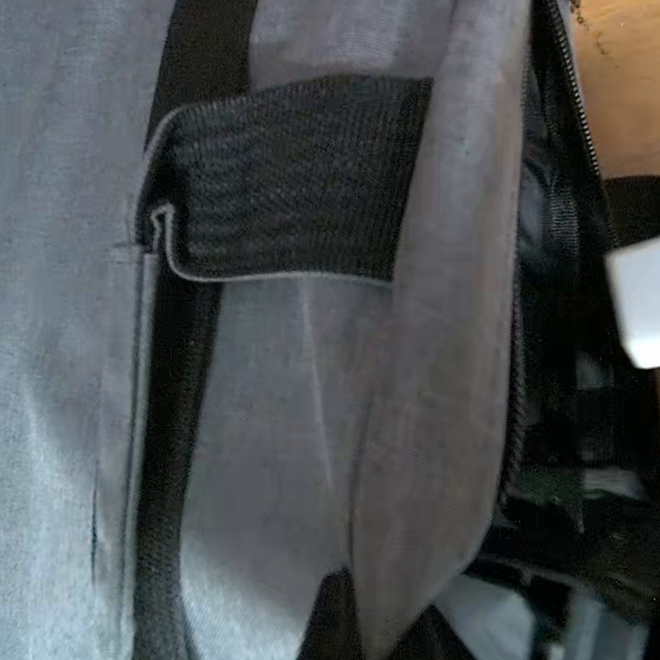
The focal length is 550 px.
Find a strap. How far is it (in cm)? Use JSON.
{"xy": [276, 178], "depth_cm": 11.1}
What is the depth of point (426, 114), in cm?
10.5
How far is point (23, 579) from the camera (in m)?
0.155
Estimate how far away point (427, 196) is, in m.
0.096
